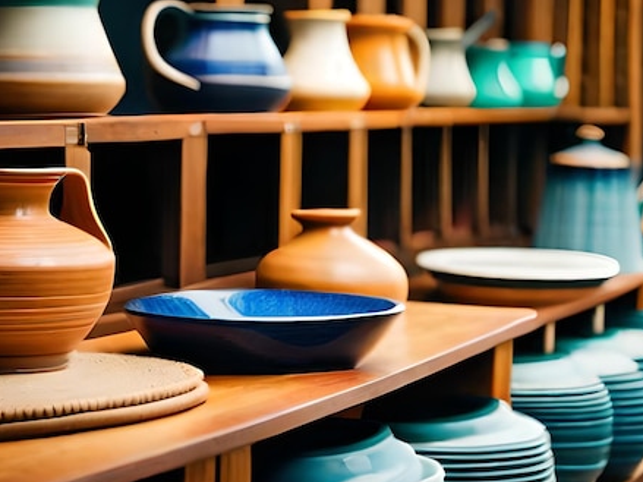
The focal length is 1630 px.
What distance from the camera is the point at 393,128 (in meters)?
3.18

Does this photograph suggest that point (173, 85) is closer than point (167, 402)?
No

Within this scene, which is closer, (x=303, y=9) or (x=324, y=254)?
(x=324, y=254)

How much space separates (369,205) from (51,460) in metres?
1.94

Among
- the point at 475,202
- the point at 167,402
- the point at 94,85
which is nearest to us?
the point at 167,402

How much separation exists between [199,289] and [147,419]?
77 cm

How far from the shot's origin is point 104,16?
267cm

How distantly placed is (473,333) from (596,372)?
0.63m

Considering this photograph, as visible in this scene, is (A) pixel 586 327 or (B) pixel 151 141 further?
(A) pixel 586 327

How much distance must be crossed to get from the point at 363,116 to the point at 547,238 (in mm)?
672

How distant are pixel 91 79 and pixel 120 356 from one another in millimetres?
376

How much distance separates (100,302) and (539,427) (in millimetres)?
809

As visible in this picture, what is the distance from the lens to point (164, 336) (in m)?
1.89

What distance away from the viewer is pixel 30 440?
1.50m

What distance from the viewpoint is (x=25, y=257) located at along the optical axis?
65.7 inches

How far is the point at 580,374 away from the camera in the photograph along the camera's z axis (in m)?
2.70

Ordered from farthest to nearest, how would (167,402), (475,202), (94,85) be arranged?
(475,202) > (94,85) > (167,402)

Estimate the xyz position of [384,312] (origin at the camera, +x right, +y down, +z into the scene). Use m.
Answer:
(0.07, 0.08, 1.90)

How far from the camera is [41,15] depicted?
2000 millimetres

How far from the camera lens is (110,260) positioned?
1760 millimetres

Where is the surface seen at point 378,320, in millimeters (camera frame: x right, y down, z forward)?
(66, 92, 1890)

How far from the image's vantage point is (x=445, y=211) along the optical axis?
3.46m

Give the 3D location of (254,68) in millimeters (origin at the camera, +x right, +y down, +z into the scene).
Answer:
(-100, -257, 2415)
